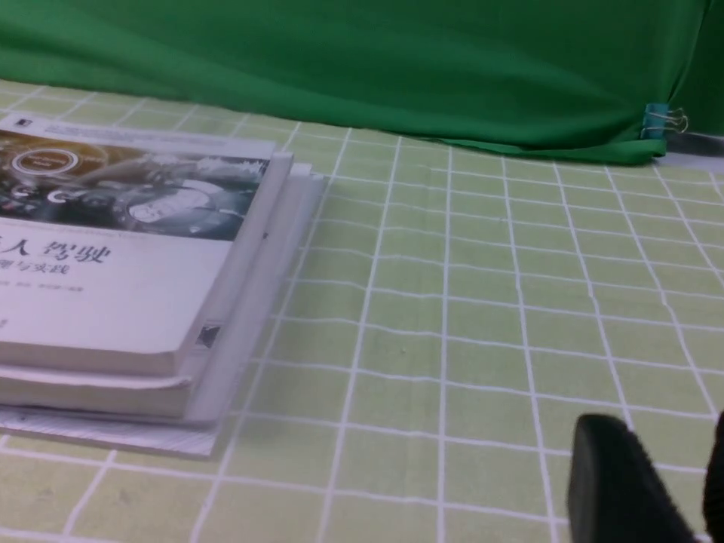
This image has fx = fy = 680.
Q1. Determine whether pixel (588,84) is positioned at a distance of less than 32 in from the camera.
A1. Yes

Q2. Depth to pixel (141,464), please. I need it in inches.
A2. 11.5 in from the camera.

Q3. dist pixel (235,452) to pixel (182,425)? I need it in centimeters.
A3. The distance is about 3.0 cm.

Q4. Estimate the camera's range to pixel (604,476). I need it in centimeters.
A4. I'd estimate 9.0 cm.

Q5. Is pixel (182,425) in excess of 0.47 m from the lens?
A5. No

